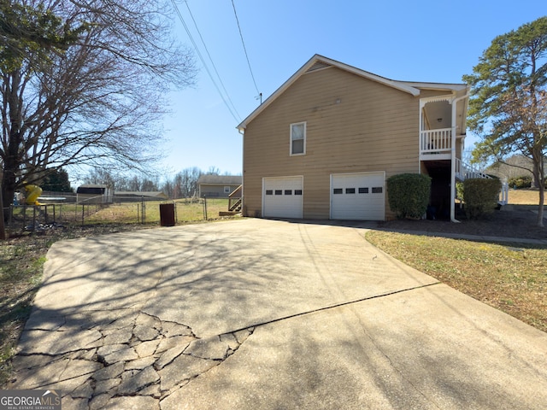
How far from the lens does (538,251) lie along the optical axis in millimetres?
5949

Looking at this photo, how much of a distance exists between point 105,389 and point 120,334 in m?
0.80

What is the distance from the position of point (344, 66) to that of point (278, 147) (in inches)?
186

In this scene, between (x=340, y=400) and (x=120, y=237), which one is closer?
(x=340, y=400)

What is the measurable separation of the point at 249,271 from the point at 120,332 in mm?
2118

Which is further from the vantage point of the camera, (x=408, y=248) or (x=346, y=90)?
(x=346, y=90)

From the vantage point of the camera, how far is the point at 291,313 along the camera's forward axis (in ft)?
9.59

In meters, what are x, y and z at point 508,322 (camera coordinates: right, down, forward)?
(2.39, 1.20, 2.71)

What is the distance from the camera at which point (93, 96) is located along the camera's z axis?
11141 millimetres

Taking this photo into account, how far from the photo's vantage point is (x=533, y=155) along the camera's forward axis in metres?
10.6

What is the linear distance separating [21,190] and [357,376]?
65.8 feet

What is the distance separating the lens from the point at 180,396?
70.6 inches

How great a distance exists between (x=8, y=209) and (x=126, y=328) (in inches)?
487

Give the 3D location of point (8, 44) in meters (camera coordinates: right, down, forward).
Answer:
(-4.49, -2.71, 4.50)

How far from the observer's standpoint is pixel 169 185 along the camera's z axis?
76438mm

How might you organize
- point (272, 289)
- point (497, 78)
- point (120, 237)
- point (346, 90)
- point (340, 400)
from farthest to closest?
1. point (497, 78)
2. point (346, 90)
3. point (120, 237)
4. point (272, 289)
5. point (340, 400)

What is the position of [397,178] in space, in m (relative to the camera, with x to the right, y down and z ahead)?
(4.60, -0.97, 9.85)

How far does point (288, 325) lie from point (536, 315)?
2678 millimetres

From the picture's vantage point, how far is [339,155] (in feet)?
39.4

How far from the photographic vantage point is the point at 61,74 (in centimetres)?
769

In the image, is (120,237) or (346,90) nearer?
(120,237)

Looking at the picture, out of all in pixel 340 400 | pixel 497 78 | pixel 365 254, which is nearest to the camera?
pixel 340 400

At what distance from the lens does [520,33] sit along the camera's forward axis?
20.2 meters
